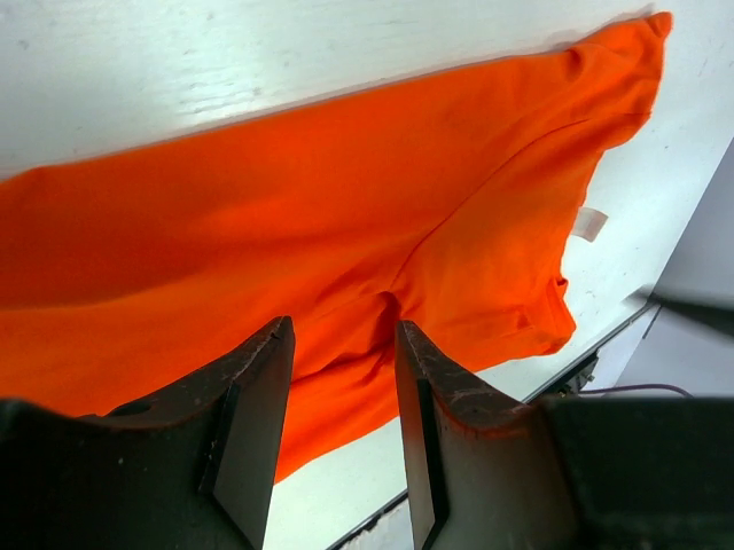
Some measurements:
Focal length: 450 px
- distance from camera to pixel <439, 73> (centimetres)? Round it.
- Approx. 20 cm.
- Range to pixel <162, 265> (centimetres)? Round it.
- Approx. 16 cm.
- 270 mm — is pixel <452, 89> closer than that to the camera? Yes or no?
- Yes.
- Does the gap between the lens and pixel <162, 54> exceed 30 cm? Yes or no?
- No.
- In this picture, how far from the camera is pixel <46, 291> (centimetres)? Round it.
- Approx. 14 cm.
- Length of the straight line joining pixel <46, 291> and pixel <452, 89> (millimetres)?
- Approx. 180 mm.
